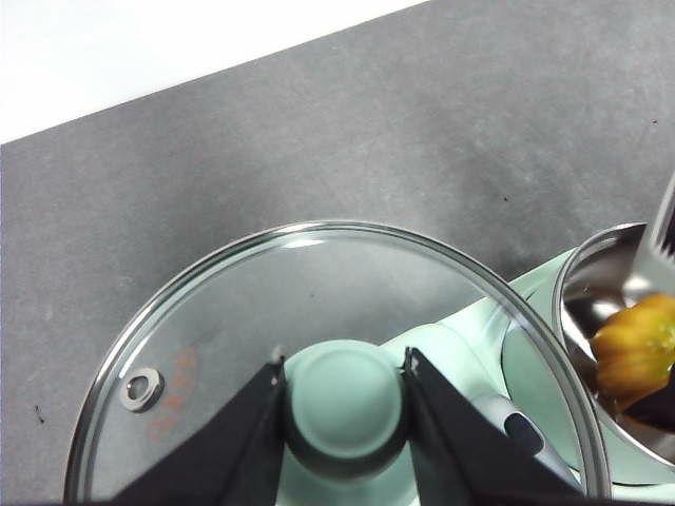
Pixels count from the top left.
Distance of point column 649, row 279 from the lens? Give it in millimeters. Answer in JSON. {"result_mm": 306}
For the log: distance between point column 346, row 34 and point column 291, row 30? Give it in millimeters. Answer in JSON. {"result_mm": 74}
depth of point column 612, row 96
Give it in millimeters. Answer in JSON. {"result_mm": 567}
What's the depth to point column 36, row 410? Give it in millimeters. Answer in JSON. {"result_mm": 371}
Find the depth of point column 616, row 86. Give it in millimeters. Answer in JSON. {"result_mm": 575}
What's the 3D distance point column 510, row 84 to point column 612, row 96? Give it in millimeters. Answer in JSON. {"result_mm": 121}
